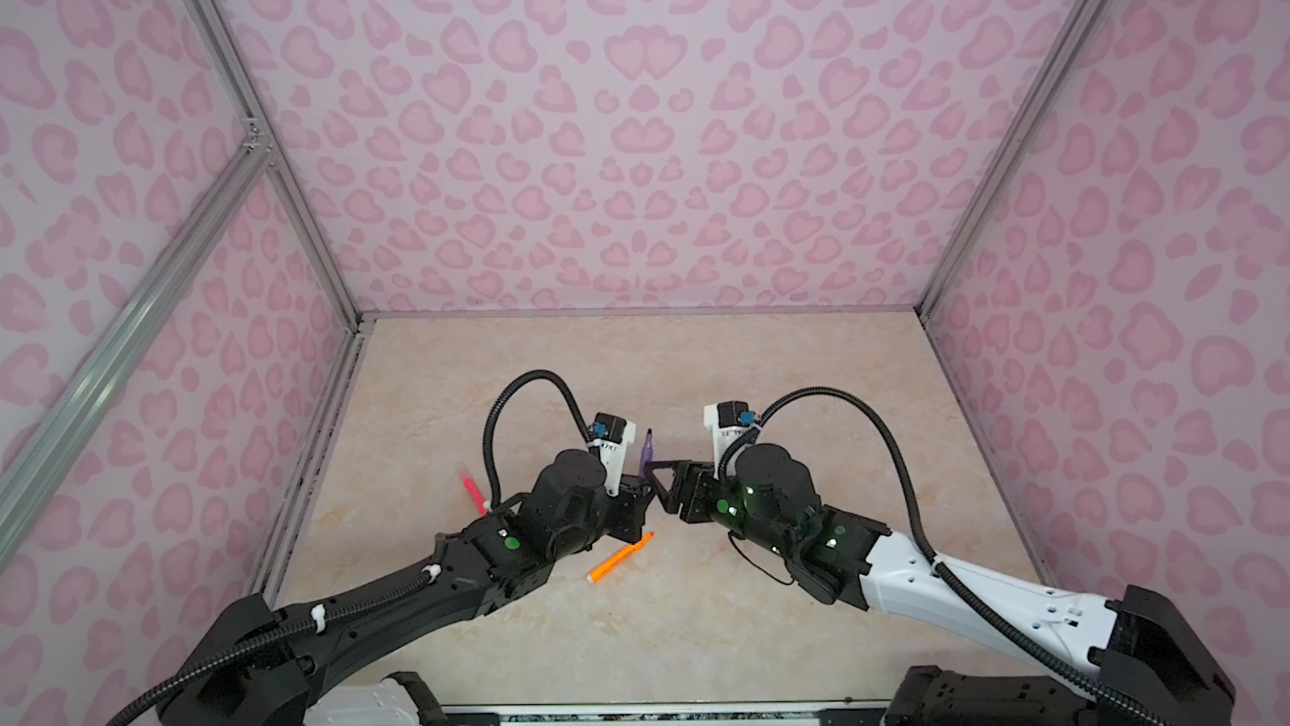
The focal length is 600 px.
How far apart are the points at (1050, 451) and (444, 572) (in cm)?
93.2
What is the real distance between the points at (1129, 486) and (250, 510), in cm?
126.6
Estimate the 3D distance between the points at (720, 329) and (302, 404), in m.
0.806
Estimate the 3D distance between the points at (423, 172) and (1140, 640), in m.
1.062
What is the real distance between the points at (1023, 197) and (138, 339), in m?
1.281
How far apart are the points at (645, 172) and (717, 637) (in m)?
0.742
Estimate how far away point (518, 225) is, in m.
1.114
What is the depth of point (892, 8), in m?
0.844
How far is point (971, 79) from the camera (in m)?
0.909
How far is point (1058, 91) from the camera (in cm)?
88.7
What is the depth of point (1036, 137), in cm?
94.4
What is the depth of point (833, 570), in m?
0.578
